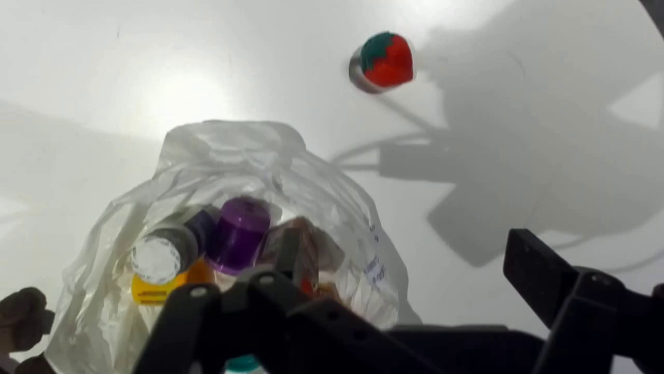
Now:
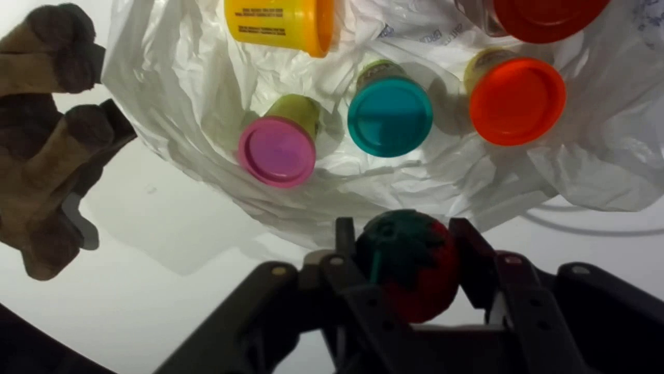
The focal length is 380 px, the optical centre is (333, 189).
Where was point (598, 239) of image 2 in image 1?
out of view
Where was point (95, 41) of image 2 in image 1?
[45, 307]
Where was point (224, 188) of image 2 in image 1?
out of view
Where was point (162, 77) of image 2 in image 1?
[89, 334]
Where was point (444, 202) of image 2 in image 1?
out of view
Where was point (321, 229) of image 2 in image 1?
out of view
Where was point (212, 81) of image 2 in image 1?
[128, 325]
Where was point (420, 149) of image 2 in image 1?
hidden
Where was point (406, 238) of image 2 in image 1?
moved
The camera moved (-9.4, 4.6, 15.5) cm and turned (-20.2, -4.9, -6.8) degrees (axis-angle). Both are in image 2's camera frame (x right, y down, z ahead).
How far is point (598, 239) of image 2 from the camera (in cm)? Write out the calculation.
Match in image 1: out of view, so can't triangulate
Depth ≈ 33.3 cm
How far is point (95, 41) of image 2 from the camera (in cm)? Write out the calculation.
Match in image 1: (45, 307)
Lens distortion: small
Corrected for the turn = (45, 307) rotated by (20.2, 4.9, 6.8) degrees = (97, 137)
Disparity in y = 137 - 41 = 96 px
Pixels from centre = 137 - 189 = -52 px
Depth = (focal length · move down - pixels from centre · move ahead) / disparity = (380 · 4.6 - (-52) · 15.5) / 96 = (1748 - (-806)) / 96 = 2554 / 96 = 26.6 cm
